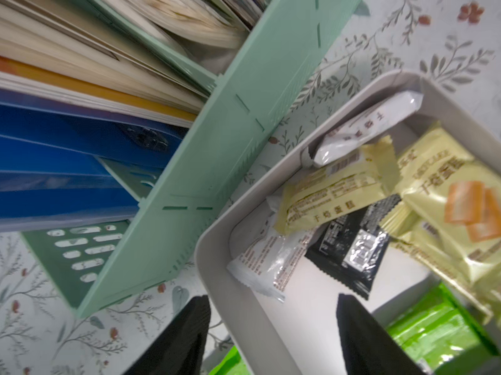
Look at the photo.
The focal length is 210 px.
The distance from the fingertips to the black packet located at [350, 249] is 0.091 m.
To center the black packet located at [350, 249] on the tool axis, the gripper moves 0.062 m to the right and 0.025 m down.
